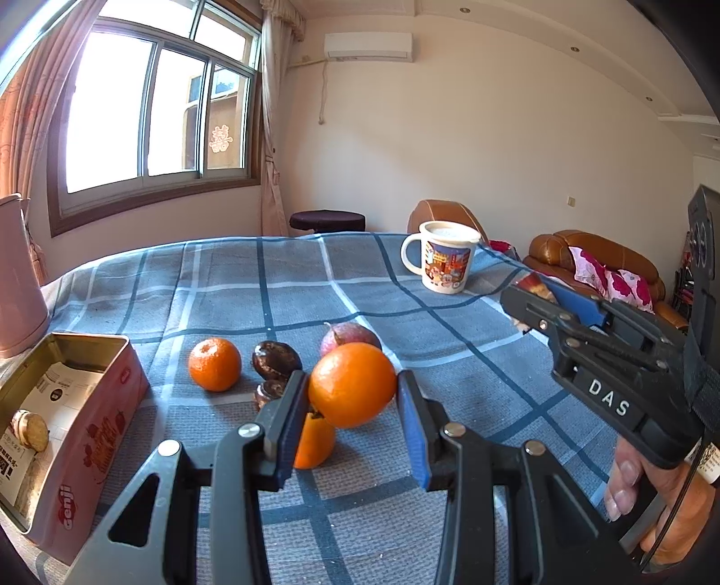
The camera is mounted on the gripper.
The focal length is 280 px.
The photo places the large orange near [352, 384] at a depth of 10.4 cm.
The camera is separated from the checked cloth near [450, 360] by 26.2 cm.
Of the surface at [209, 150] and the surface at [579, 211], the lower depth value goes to the surface at [209, 150].
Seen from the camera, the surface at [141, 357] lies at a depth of 22.5 cm.
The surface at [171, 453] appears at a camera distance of 5.9 cm.
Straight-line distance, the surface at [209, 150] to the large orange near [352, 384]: 214.4 cm.
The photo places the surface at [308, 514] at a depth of 12.3 cm.
